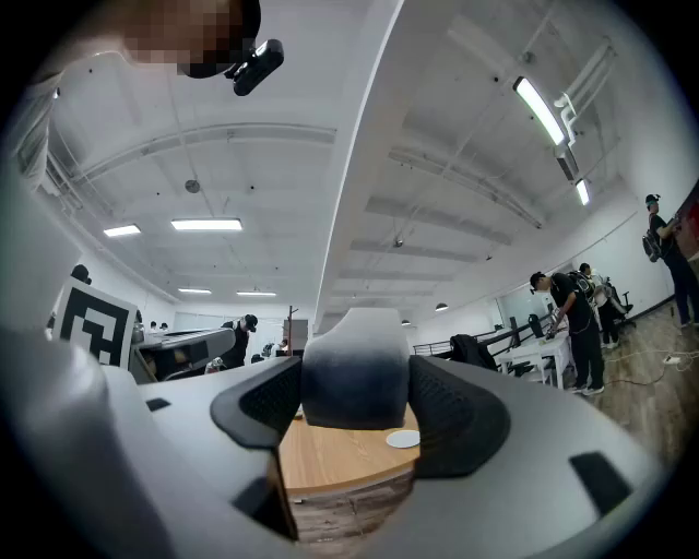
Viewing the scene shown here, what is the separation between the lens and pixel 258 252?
418.1 cm

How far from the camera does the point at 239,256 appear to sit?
421.2cm

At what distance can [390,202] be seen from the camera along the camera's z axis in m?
3.01

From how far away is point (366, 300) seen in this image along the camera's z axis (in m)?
7.49

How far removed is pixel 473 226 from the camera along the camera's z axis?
3704 mm

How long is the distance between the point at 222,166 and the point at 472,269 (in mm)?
8178

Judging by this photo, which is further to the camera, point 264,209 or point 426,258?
point 426,258

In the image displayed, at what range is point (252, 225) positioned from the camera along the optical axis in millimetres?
3239

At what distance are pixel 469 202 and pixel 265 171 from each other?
3.95 m

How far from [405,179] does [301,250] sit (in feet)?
9.94

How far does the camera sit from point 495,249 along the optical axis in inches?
191.21

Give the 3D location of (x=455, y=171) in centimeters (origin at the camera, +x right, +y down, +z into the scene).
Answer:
(160.8, -165.7, 206.0)

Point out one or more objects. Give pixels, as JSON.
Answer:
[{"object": "small white-and-grey block", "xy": [355, 355]}, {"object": "round white plate", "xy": [403, 440]}]

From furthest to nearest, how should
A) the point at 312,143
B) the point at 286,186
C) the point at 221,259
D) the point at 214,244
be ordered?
the point at 221,259 > the point at 214,244 > the point at 286,186 > the point at 312,143

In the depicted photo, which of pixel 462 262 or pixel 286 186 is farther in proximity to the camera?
pixel 462 262

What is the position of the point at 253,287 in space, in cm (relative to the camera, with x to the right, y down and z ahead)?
(-391.3, 35.4, 606.1)

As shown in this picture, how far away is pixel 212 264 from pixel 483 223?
314.83 inches

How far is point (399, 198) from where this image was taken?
9.562 ft
